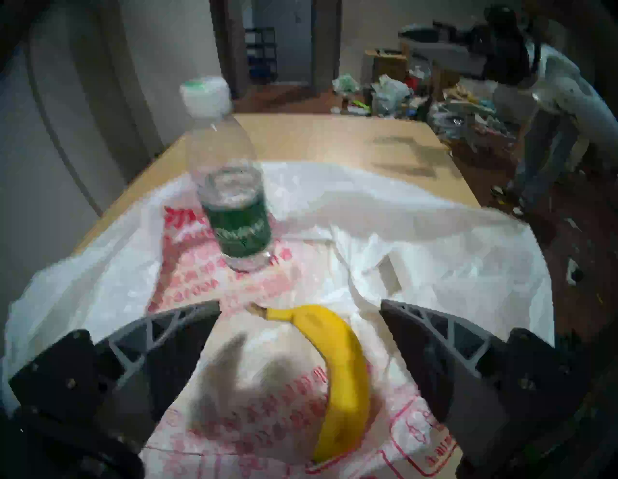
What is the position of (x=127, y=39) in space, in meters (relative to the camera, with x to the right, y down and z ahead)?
(-1.139, -1.283, 1.137)

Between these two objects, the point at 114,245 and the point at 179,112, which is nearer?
the point at 114,245

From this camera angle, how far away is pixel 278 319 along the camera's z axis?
0.737 ft

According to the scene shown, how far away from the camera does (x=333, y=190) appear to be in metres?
0.240

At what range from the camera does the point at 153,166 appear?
441mm

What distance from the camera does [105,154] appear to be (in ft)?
4.513

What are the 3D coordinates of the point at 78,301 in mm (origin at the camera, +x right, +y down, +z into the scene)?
(-209, 59, 180)

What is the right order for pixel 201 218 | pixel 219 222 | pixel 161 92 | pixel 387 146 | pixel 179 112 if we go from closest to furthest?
pixel 219 222 → pixel 201 218 → pixel 387 146 → pixel 161 92 → pixel 179 112

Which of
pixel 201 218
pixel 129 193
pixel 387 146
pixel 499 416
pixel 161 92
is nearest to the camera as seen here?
pixel 499 416

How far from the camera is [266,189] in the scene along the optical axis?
10.26 inches

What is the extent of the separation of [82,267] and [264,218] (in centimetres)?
17.8

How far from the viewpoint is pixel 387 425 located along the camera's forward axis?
155mm

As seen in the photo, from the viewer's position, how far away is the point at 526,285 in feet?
0.383

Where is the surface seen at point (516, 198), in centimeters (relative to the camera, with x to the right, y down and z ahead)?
(150.5, -28.0, 144.1)

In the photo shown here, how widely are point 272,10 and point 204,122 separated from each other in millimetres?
4987

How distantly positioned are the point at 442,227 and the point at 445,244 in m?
0.014

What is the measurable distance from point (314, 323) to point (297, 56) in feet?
16.220

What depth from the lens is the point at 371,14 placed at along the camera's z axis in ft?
9.025

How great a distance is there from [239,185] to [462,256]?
0.178 metres

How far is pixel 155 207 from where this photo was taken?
0.724ft

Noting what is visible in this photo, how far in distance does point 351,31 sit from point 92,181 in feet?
12.212

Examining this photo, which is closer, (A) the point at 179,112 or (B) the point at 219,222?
(B) the point at 219,222

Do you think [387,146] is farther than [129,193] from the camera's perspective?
Yes
